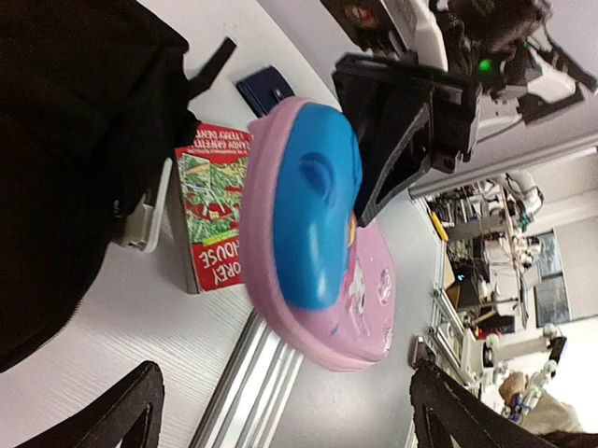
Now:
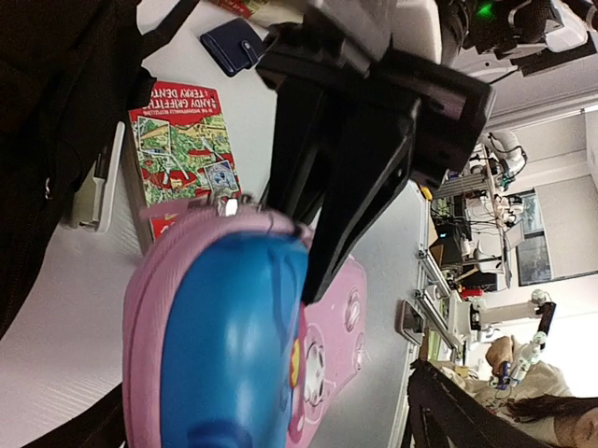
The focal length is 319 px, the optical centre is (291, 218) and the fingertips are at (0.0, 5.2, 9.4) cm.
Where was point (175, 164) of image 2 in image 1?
[213, 198]
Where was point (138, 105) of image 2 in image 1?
[184, 144]
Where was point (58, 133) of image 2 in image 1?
[122, 162]
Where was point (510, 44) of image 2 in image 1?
[501, 86]
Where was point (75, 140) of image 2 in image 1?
[135, 170]
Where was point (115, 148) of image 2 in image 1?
[163, 181]
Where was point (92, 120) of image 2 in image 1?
[148, 155]
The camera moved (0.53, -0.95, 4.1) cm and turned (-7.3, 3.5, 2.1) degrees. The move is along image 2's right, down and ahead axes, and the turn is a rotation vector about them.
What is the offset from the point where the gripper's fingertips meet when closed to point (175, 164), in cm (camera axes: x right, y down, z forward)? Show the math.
Match in image 1: (213, 198)
Lens distortion: too large to triangulate
Depth ≈ 31.0 cm
Right of the camera ≈ -11.9 cm
Down from the camera ≈ -5.5 cm
Offset = (right, down, depth) − fingertips = (-11.9, -5.5, 31.0) − (0.0, 5.2, 9.4) = (-11.9, -10.7, 21.6) cm
Between the fingers? no
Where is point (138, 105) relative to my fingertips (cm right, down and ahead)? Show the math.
Match in image 1: (184, 144)
Lens distortion: too large to triangulate
Depth ≈ 25.8 cm
Right of the camera ≈ -14.0 cm
Down from the camera ≈ -10.3 cm
Offset = (right, down, depth) − fingertips = (-14.0, -10.3, 25.8) − (0.0, 5.2, 9.4) = (-14.0, -15.5, 16.4) cm
Between the fingers? no
